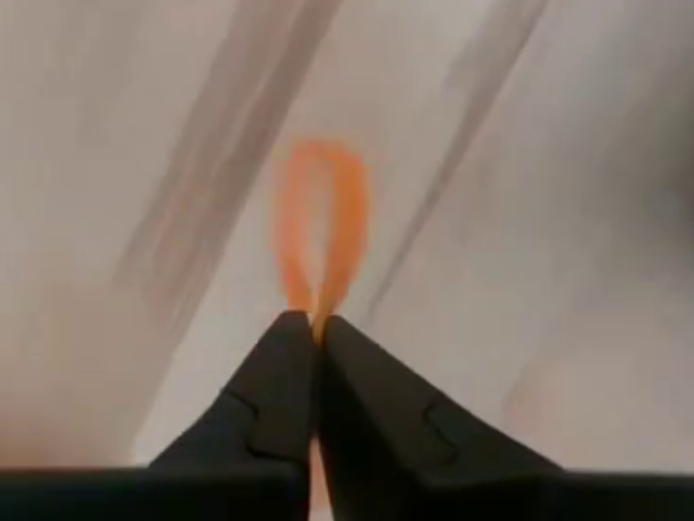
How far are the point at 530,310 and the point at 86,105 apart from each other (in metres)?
0.14

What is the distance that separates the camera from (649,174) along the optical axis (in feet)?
0.57

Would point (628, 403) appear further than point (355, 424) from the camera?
Yes

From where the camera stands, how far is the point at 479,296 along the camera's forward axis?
0.598ft

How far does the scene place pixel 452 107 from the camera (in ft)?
0.54

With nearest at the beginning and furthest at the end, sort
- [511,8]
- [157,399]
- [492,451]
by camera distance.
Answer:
[492,451] < [511,8] < [157,399]

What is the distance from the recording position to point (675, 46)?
0.537ft

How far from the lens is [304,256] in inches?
6.97

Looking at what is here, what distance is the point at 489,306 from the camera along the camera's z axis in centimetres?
18.3

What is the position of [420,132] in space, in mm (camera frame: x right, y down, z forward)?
(19, -34, 168)

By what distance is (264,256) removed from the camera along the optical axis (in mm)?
177

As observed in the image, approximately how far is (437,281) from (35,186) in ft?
0.39

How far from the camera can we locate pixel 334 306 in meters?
0.18

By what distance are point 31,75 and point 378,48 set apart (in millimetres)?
95

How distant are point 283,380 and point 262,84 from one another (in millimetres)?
105

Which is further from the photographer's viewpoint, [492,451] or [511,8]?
[511,8]

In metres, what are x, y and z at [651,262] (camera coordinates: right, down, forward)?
(0.082, 0.000, 0.181)

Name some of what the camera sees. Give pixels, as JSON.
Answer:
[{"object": "orange rubber band", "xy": [323, 228]}]
